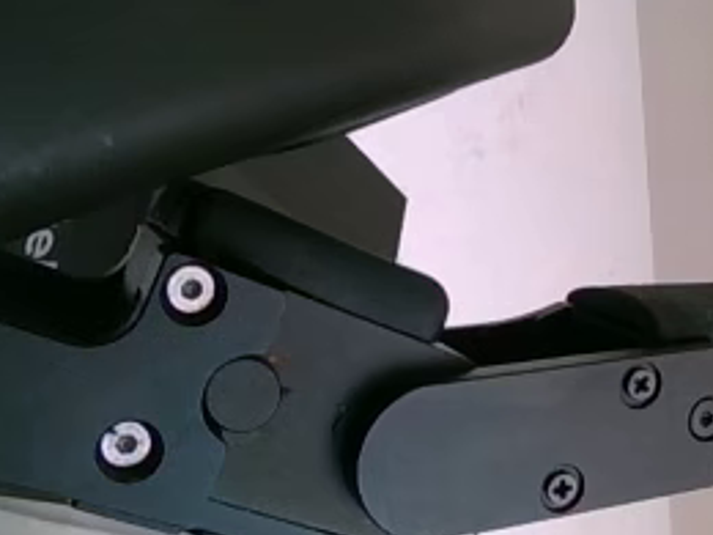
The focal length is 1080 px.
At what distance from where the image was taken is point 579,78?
0.43 m

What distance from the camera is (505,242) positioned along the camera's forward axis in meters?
0.37

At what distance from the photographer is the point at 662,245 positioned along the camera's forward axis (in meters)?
0.51

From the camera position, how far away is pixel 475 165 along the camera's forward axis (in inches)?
13.84

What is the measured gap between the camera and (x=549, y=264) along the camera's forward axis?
0.41 m

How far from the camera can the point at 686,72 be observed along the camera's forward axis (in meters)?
0.48
